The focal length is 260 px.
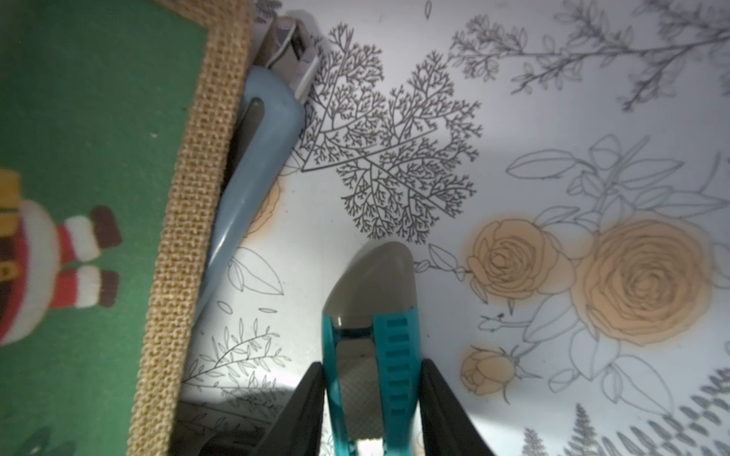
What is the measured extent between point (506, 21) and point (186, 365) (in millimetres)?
173

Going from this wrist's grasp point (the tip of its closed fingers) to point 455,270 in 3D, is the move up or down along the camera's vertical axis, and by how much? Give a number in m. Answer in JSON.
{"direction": "up", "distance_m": 0.037}

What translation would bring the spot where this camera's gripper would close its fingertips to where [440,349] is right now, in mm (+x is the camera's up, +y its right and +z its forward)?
(9, 26, 0)

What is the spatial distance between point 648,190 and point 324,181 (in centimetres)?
10.5

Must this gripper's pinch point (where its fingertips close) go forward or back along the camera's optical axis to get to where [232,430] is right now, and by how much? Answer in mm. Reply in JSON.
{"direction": "forward", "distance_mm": 17}

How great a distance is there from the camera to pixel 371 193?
92 mm

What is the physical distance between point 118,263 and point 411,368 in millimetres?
100

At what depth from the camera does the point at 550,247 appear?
0.086 m

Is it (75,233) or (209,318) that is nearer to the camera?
(75,233)

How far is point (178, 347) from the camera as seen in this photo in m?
0.091

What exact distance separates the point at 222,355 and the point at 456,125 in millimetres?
126

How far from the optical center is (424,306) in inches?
3.71

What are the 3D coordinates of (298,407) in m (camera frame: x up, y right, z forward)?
(-0.046, -0.019, 0.071)

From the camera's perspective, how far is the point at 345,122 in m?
0.090

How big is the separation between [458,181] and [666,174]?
62 mm

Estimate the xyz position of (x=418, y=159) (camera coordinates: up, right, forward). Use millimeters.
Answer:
(23, 17, 88)

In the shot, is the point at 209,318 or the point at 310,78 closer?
the point at 310,78

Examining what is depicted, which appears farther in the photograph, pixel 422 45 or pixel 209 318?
pixel 209 318

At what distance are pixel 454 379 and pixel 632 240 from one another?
7.3 cm

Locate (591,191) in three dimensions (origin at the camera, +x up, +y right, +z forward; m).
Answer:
(0.012, 0.072, 0.082)

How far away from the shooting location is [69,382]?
0.083 meters

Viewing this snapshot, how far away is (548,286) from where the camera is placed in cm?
8.7

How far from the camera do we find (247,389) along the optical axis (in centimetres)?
10.9

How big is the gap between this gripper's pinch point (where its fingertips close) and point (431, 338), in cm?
2.6

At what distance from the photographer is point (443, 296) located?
0.304 ft
